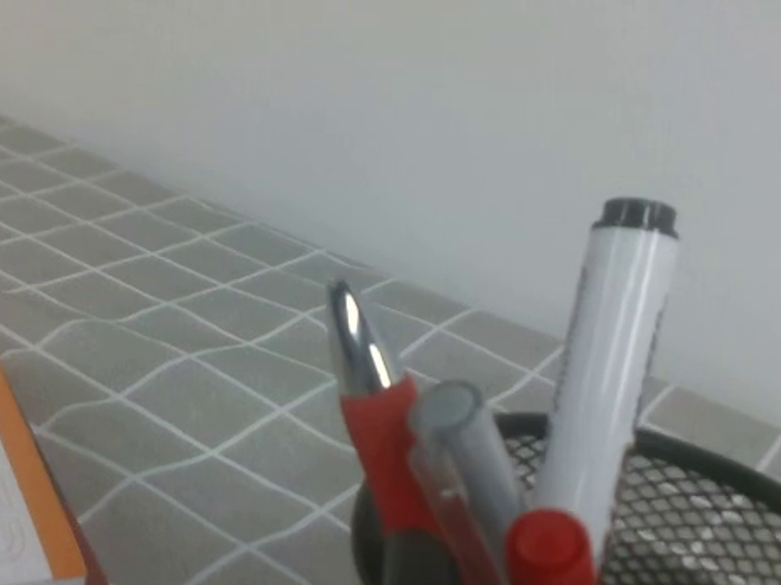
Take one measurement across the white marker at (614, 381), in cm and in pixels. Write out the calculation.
Physical span ≈ 1.3 cm
Opposite edges: (564, 369), (642, 388)
Span in pixels = √((642 − 564)² + (388 − 369)²) = 80 px
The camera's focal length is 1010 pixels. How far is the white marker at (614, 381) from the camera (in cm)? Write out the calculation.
Depth = focal length × physical span / span in pixels = 1010 × 1.3 / 80 = 16.4 cm
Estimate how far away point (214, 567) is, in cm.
31.7
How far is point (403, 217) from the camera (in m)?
0.545
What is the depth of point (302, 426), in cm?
40.0
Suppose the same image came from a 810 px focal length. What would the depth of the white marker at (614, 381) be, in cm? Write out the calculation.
Depth = focal length × physical span / span in pixels = 810 × 1.3 / 80 = 13.2 cm
